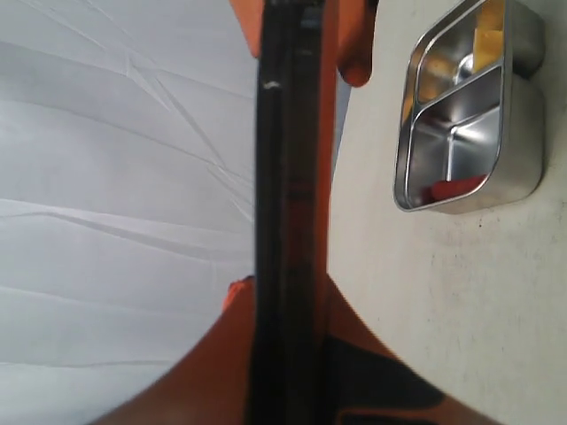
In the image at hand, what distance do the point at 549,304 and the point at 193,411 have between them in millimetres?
366

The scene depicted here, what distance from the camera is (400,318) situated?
0.520 metres

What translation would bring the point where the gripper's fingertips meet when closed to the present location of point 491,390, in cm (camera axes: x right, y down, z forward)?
(17.7, 13.8, 25.7)

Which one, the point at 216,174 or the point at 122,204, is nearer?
the point at 122,204

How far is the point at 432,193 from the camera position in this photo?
1.582ft

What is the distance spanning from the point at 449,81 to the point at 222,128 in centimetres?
42.4

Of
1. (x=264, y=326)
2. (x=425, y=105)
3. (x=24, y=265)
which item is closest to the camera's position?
(x=264, y=326)

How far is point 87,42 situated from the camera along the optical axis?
2.428 feet

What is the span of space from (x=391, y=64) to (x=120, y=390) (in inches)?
27.32

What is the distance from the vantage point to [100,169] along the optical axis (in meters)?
0.733

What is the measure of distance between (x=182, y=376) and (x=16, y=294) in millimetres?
736

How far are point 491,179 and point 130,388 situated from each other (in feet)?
2.148

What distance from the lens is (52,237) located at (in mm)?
703

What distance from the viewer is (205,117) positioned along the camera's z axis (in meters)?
0.802

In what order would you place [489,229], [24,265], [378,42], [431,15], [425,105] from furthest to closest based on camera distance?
1. [378,42]
2. [24,265]
3. [431,15]
4. [425,105]
5. [489,229]

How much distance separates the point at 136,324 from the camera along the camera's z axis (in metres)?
0.739

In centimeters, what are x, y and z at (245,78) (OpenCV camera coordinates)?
(-6.9, -21.6, 82.6)

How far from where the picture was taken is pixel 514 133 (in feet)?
1.196

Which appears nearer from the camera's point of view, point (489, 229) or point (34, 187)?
point (489, 229)

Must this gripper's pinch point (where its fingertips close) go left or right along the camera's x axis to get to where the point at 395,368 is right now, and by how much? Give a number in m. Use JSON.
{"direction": "right", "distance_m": 0.017}

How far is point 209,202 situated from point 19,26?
0.416m

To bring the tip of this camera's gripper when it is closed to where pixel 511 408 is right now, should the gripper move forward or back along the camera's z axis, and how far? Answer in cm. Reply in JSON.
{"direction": "forward", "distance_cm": 23.4}

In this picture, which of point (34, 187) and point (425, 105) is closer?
point (425, 105)

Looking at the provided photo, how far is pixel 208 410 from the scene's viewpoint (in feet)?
0.200

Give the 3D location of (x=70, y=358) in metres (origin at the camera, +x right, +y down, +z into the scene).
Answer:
(-0.336, 0.263, 0.699)

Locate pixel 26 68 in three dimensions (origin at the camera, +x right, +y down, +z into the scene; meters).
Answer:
(-0.410, -0.198, 0.705)

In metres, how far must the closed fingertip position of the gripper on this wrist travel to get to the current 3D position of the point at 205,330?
0.707
